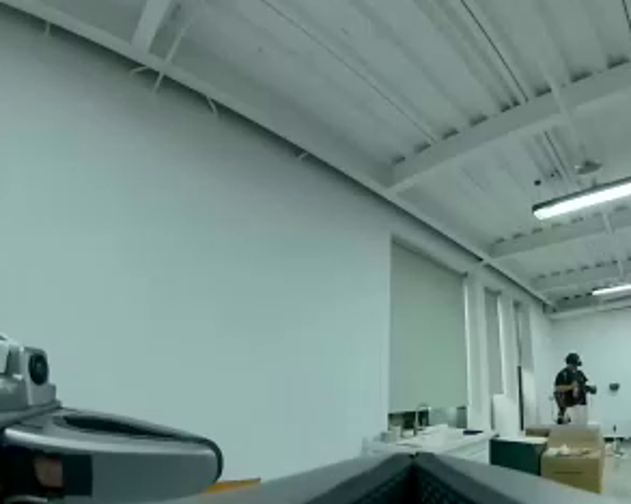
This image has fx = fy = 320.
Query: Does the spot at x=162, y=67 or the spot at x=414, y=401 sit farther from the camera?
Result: the spot at x=414, y=401
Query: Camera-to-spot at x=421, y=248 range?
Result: roughly 3.2m
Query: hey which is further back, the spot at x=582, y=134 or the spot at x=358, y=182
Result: the spot at x=358, y=182
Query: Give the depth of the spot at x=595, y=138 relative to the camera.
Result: roughly 1.8m
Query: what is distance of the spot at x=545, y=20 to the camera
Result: roughly 1.3m
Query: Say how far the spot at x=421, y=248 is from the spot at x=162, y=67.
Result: roughly 2.6m
